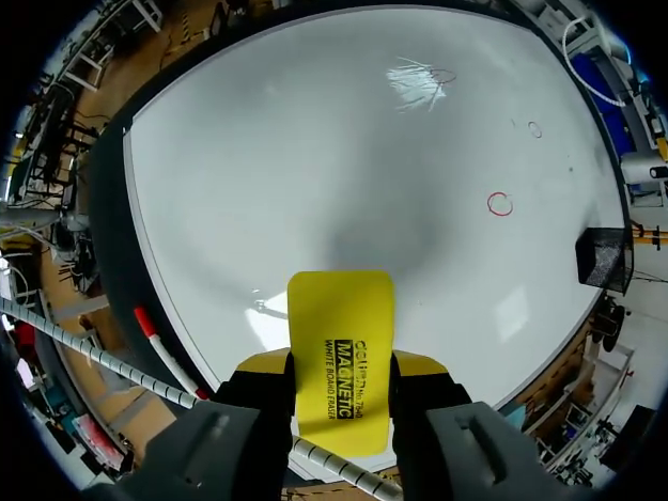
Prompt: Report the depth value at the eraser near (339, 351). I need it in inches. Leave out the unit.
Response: 3.4

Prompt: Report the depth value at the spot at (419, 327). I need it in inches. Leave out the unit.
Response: 7.3

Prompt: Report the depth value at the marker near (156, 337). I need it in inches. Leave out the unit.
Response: 7.3

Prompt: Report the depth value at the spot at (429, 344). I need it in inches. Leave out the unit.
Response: 7.3

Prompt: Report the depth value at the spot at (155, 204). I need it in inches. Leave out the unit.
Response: 7.1

